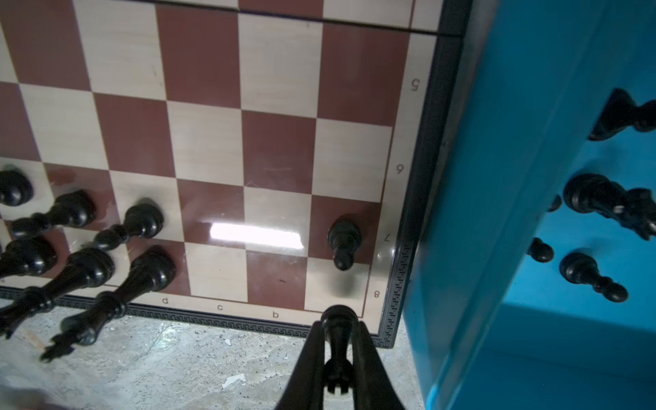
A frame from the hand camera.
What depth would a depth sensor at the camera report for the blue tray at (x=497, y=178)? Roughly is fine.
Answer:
Roughly 3 inches from the viewpoint.
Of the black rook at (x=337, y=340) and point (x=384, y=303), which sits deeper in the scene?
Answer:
Point (x=384, y=303) is farther.
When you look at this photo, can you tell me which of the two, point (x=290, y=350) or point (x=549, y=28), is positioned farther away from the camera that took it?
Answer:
Point (x=290, y=350), it's more distant.
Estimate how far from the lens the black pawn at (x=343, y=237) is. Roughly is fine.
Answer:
The depth is 4 inches.
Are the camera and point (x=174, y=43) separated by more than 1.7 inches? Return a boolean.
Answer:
true
